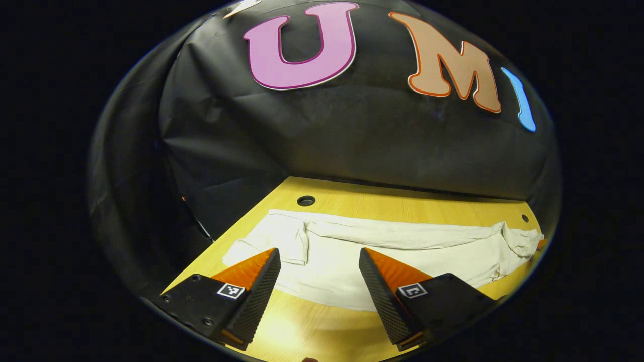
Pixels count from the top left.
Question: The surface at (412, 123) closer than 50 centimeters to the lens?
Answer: Yes.

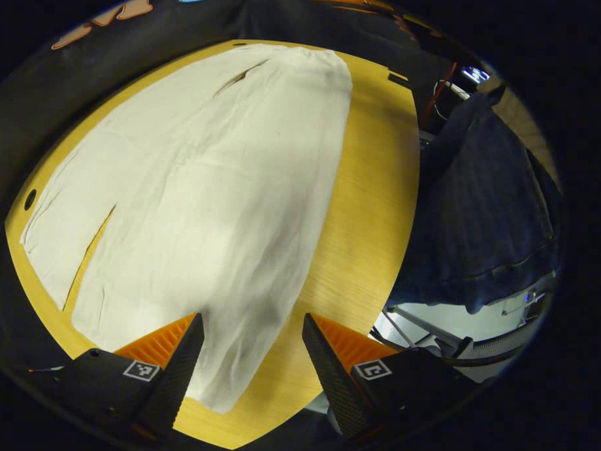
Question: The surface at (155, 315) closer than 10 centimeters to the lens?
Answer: No.

